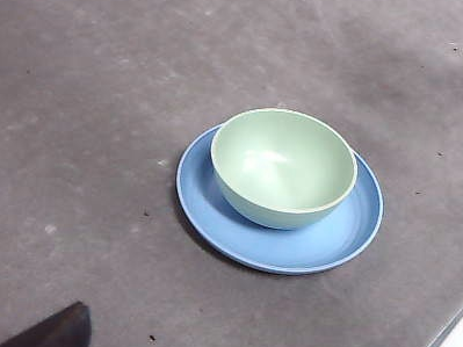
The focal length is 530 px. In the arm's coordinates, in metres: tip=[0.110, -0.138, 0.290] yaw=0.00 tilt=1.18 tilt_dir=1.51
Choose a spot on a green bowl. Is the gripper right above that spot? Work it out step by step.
Green bowl: pixel (286, 168)
Where the gripper would land: below the image
Gap right in the image ~ 0.038 m
Gap up in the image ~ 0.338 m
Image right, in the arm's axes = (cos(yaw), sin(yaw)) = (cos(0.00), sin(0.00)) = (1.000, 0.000)
Image up, in the arm's axes = (-sin(yaw), cos(yaw)) = (0.000, 1.000)
Move = gap right * image right + gap up * image up = 0.038 * (1.000, 0.000) + 0.338 * (0.000, 1.000) = (0.038, 0.338) m
Target = tip + move = (0.110, -0.138) + (0.038, 0.338) = (0.148, 0.200) m
Distance to move = sqrt(0.038**2 + 0.338**2) = 0.340 m
Lined up (within 0.02 m)? 0.340 >= 0.02, so no
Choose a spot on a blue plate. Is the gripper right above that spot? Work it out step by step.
Blue plate: pixel (322, 245)
Where the gripper would land: below the image
Gap right in the image ~ 0.073 m
Gap up in the image ~ 0.248 m
Image right, in the arm's axes = (cos(yaw), sin(yaw)) = (cos(0.00), sin(0.00)) = (1.000, 0.000)
Image up, in the arm's axes = (-sin(yaw), cos(yaw)) = (0.000, 1.000)
Move = gap right * image right + gap up * image up = 0.073 * (1.000, 0.000) + 0.248 * (0.000, 1.000) = (0.073, 0.248) m
Target = tip + move = (0.110, -0.138) + (0.073, 0.248) = (0.183, 0.110) m
Distance to move = sqrt(0.073**2 + 0.248**2) = 0.259 m
Lined up (within 0.02 m)? 0.259 >= 0.02, so no
